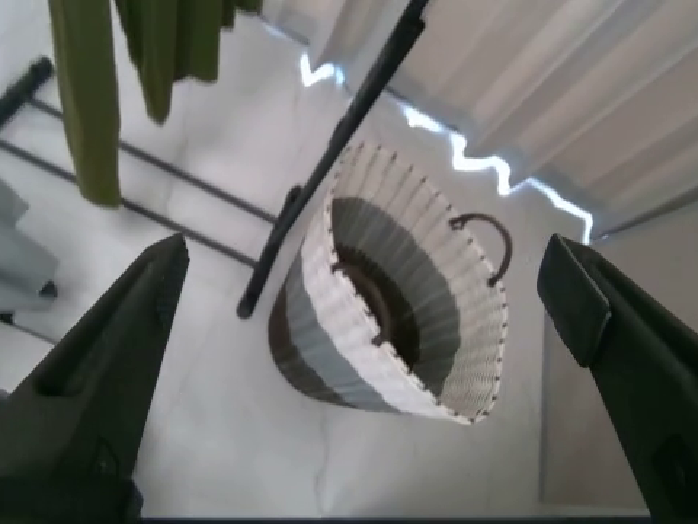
What's the camera depth reading for the surface at (x=176, y=163)?
=> Estimated at 4.0 ft.
How much distance separates the camera from the surface at (x=687, y=66)?
=> 4.2 ft.
What distance separates the surface at (x=483, y=25) from the camera?
=> 4.5 ft from the camera.
Along the viewing direction, how far away is the surface at (x=197, y=323)?
=> Close to 3.5 ft.
